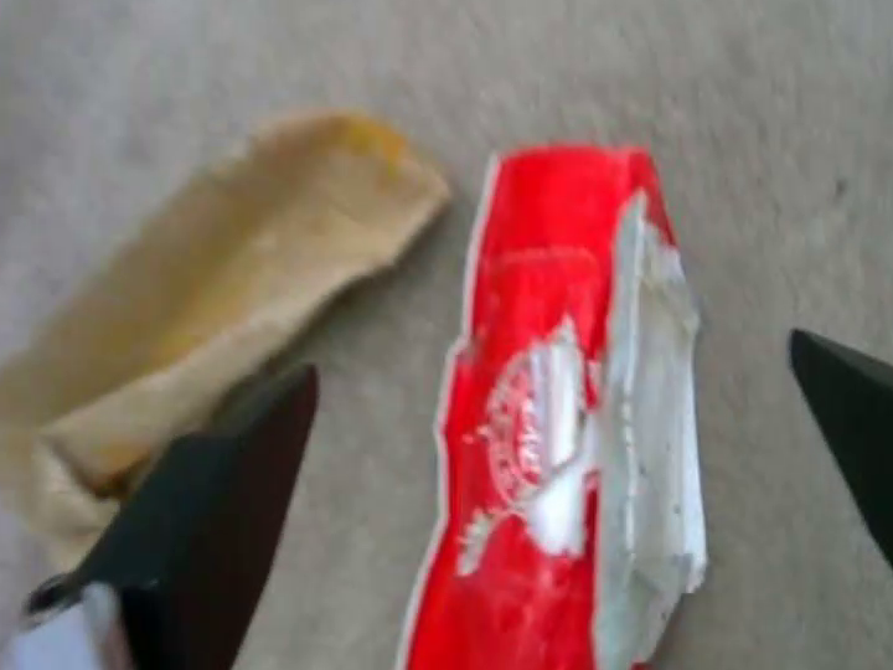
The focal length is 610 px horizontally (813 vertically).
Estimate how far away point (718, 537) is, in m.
0.195
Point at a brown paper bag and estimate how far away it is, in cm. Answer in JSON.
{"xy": [197, 282], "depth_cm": 22.1}
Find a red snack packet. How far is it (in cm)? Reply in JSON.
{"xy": [545, 442], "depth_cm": 17.7}
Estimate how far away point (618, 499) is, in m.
0.147
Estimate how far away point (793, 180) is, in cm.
22.9
